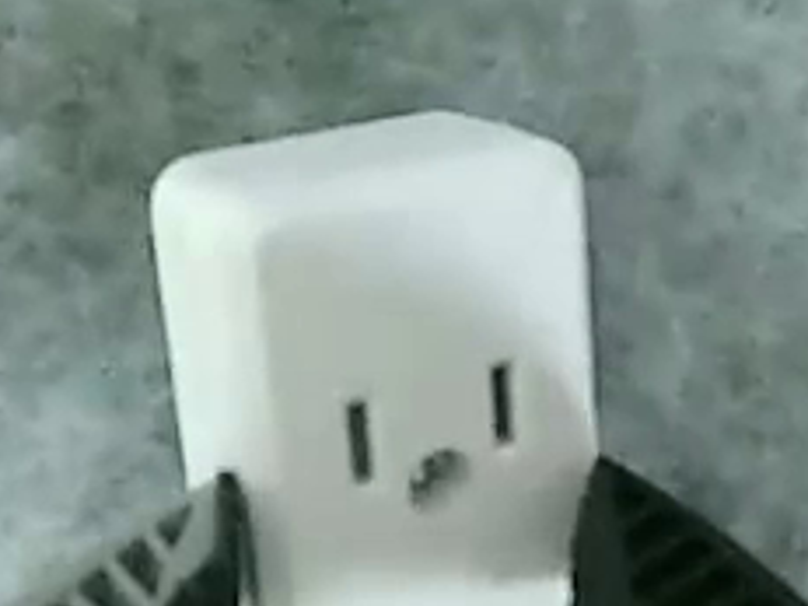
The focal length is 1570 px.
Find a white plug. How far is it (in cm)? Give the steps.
Location: (376, 288)
Edge pixels: (246, 491), (596, 448)
Size in pixels = sqrt((596 - 246)**2 + (491 - 448)**2) = 353 px
Physical size ~ 2.8 cm
Depth = focal length * physical size / size in pixels = 1570 * 2.8 / 353 = 12.5 cm
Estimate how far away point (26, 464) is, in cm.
15.3
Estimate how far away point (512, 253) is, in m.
0.119
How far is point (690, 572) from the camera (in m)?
0.112
